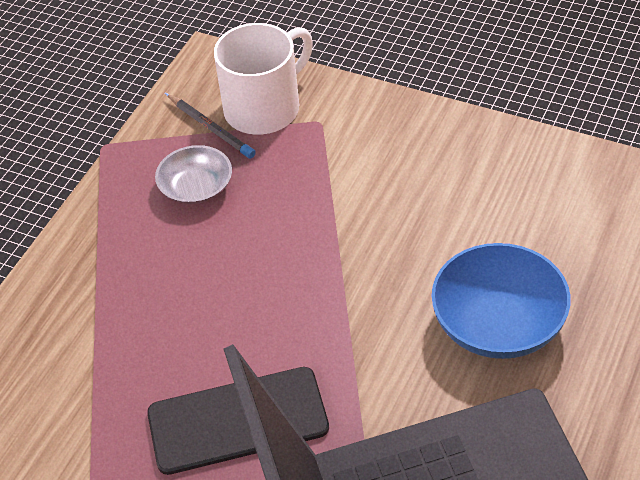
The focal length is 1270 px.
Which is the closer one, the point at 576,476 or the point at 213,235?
the point at 576,476

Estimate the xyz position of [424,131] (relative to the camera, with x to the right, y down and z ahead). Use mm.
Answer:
(110, -114, 1327)

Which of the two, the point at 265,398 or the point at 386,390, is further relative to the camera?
the point at 386,390

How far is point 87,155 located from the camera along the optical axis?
2255mm

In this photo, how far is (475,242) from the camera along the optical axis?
122.5cm

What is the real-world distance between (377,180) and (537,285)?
8.33 inches

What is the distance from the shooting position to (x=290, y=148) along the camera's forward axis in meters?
1.32

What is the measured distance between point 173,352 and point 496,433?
0.30 metres

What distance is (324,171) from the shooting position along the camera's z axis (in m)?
1.29

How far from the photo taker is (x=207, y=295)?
47.24 inches

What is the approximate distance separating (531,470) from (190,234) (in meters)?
0.41

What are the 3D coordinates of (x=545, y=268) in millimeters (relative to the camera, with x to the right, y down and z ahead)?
(206, 26, 1159)

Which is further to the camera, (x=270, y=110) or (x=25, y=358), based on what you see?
(x=270, y=110)

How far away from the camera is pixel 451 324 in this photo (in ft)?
3.77

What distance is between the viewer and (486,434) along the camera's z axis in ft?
3.51

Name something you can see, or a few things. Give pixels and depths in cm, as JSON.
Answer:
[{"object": "bowl", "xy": [193, 174], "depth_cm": 129.8}, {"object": "mug", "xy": [265, 91], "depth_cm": 129.0}]

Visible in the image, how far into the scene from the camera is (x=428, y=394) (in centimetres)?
111.6

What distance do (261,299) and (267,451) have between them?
0.34 meters
